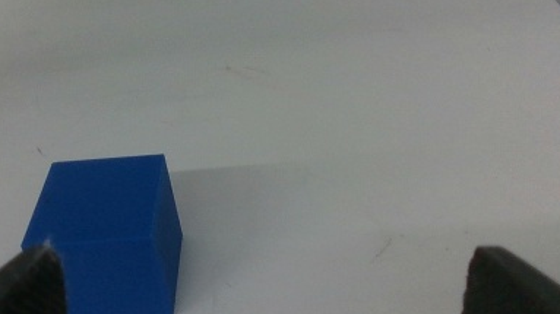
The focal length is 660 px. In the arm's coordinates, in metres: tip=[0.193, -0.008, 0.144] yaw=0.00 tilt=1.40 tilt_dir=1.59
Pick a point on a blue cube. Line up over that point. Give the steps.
Blue cube: at (106, 216)
Going straight down, the gripper lands: below the picture
Gap right in the picture ≈ -0.065 m
Gap up in the picture ≈ 0.118 m
Picture right, in the arm's axes = (cos(yaw), sin(yaw)) = (cos(0.00), sin(0.00)) = (1.000, 0.000)
Picture up, in the arm's axes = (-sin(yaw), cos(yaw)) = (0.000, 1.000)
Move = gap right × picture right + gap up × picture up = -0.065 × (1.000, 0.000) + 0.118 × (0.000, 1.000) = (-0.065, 0.118) m
Goal = tip + move = (0.193, -0.008) + (-0.065, 0.118) = (0.128, 0.110) m
Distance to move = √((-0.065)² + 0.118²) = 0.135 m
Lined up before the move (within 0.02 m)? 0.135 ≥ 0.02, so no
